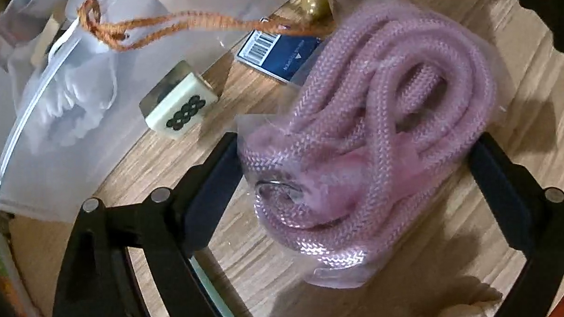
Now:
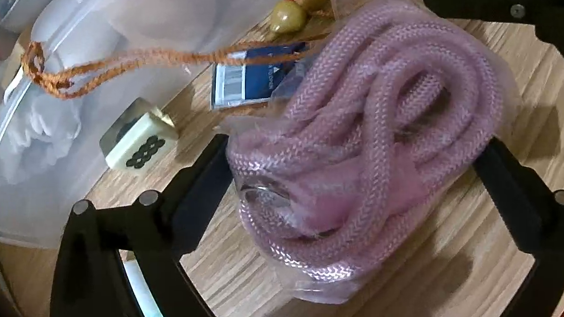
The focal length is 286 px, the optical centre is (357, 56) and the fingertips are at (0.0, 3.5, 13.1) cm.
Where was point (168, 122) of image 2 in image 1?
[208, 85]
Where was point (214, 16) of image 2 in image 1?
out of view
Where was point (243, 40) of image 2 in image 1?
[277, 13]
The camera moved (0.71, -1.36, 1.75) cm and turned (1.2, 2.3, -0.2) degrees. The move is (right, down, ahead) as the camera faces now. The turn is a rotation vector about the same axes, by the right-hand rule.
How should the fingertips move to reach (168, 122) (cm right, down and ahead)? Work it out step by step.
Same point in image 1: (208, 85)
Lens distortion: too large to triangulate
Depth by eye ≈ 11.2 cm
Right of the camera ≈ -9.0 cm
Down from the camera ≈ 3.1 cm
From the fingertips = (right, down, depth) − fingertips = (-9.0, 3.1, 11.2) − (0.0, 3.5, 13.1) = (-9.0, -0.4, -1.9) cm
Between the fingers? no
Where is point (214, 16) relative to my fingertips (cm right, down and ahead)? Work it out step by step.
Same point in image 1: out of view, so can't triangulate
Depth by eye ≈ 11.4 cm
Right of the camera ≈ -6.3 cm
Down from the camera ≈ -1.8 cm
From the fingertips = (right, down, depth) − fingertips = (-6.3, -1.8, 11.4) − (0.0, 3.5, 13.1) = (-6.3, -5.3, -1.7) cm
Between the fingers? no
